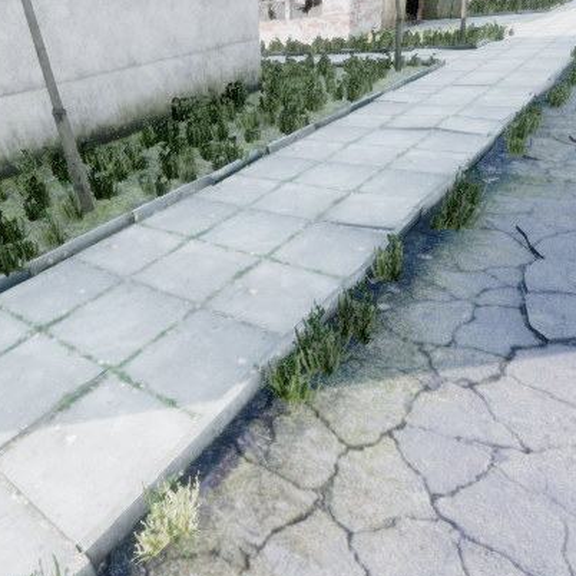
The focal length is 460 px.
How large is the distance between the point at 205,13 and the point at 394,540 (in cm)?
1162

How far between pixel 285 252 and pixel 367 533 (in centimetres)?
299

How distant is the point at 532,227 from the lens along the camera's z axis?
4.83m

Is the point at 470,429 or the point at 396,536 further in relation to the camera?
the point at 470,429

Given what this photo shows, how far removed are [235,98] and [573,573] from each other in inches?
415

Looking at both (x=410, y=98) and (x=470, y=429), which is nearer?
(x=470, y=429)

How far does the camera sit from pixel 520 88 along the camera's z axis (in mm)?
10637

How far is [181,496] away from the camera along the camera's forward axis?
2.16 m

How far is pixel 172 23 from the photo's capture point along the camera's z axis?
32.6 feet

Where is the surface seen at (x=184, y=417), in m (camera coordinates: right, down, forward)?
(-0.69, 0.85, 2.93)

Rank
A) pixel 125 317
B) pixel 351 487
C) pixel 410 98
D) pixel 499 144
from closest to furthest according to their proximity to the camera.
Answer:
1. pixel 351 487
2. pixel 125 317
3. pixel 499 144
4. pixel 410 98

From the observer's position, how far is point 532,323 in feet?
11.7

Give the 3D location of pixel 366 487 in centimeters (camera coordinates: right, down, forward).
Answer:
(40, 107, 250)

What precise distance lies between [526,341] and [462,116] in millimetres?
6421

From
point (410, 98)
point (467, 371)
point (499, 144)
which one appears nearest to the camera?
point (467, 371)

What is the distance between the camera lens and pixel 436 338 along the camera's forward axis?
11.6ft

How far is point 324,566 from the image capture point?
2153 millimetres

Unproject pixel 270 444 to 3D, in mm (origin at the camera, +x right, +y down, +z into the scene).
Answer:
(-122, 945, 2743)

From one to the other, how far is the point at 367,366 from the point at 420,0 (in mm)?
29611

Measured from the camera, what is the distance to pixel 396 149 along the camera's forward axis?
754cm

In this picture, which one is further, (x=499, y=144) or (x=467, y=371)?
(x=499, y=144)

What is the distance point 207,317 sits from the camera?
3877mm

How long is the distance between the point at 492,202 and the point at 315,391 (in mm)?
3771
